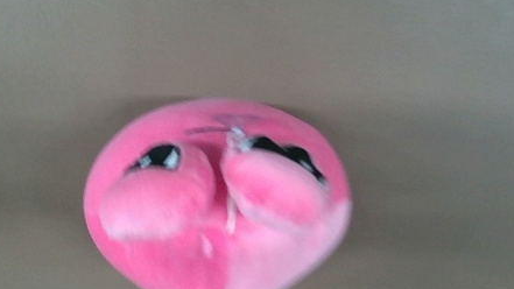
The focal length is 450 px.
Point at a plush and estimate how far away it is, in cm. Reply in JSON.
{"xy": [241, 227], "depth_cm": 24.5}
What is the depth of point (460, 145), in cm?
37.8
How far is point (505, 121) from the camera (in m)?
0.372
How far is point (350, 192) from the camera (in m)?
0.391
